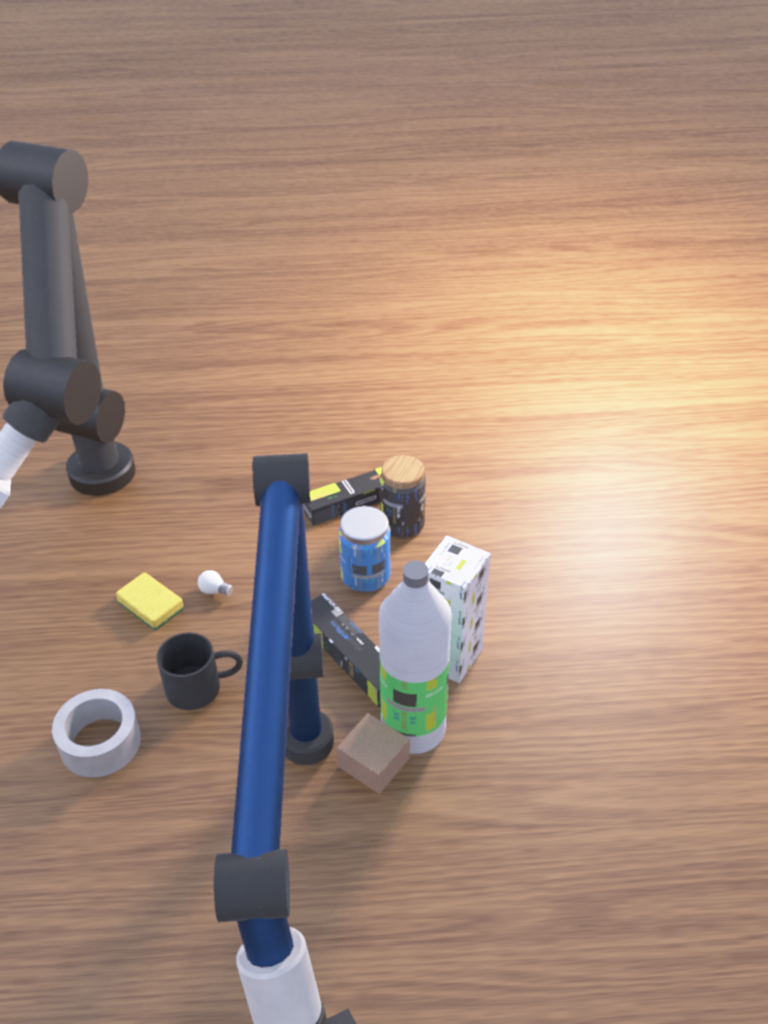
Input: How far are the jar at pixel (x=364, y=549) and the box at pixel (x=343, y=497) from each other, in feet?
Output: 0.6 ft
Input: Does the jar at pixel (x=364, y=549) sit beyond the 10 ft mark from the camera? Reply YES or NO.
Output: NO
Input: Report the depth value at the spot at pixel (x=626, y=324). I need it in feet.
Output: 6.9 ft
